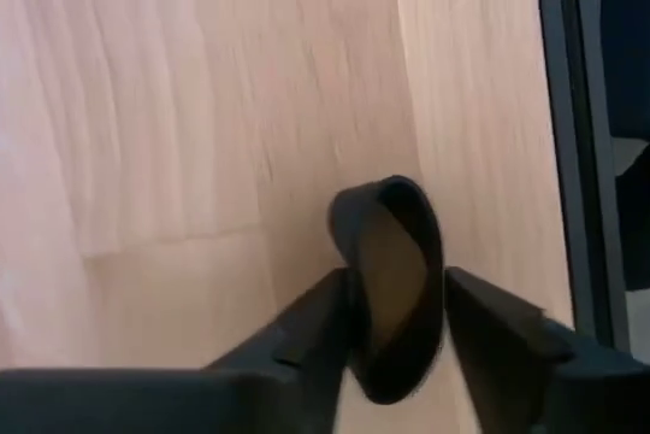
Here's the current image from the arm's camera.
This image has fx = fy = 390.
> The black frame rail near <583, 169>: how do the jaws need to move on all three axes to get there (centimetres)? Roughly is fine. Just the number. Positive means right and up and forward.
(6, 3, 2)
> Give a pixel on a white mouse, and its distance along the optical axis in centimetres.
not in this picture
